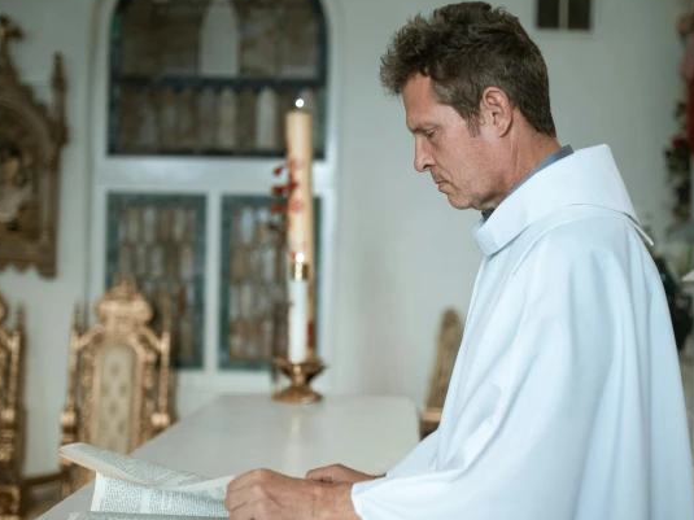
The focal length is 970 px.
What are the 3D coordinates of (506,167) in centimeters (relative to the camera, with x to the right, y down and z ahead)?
(27, -15, 161)

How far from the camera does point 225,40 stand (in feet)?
17.5

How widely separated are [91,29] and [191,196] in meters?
1.02

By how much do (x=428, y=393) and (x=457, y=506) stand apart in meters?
3.70

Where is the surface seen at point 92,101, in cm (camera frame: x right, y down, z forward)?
(-136, -85, 528)

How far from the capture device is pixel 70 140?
5.22 metres

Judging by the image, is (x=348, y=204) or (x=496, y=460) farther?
(x=348, y=204)

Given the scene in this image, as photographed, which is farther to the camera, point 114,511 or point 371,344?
point 371,344

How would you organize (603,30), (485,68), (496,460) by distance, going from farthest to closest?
1. (603,30)
2. (485,68)
3. (496,460)

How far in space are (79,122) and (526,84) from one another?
407 centimetres

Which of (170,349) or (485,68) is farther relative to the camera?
(170,349)

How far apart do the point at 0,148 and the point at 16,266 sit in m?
0.63

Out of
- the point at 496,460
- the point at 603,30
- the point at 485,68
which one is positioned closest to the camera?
the point at 496,460

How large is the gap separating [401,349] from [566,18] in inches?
76.4

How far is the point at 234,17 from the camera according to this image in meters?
5.33

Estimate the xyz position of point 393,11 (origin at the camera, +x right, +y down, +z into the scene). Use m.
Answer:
(0.25, -1.31, 5.10)

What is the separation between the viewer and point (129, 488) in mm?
1566

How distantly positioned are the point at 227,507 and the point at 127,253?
4.03 metres

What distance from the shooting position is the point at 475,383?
4.62 feet

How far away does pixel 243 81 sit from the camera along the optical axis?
5326 millimetres

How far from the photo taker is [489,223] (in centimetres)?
160

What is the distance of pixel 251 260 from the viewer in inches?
208

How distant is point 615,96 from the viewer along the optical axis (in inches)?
197
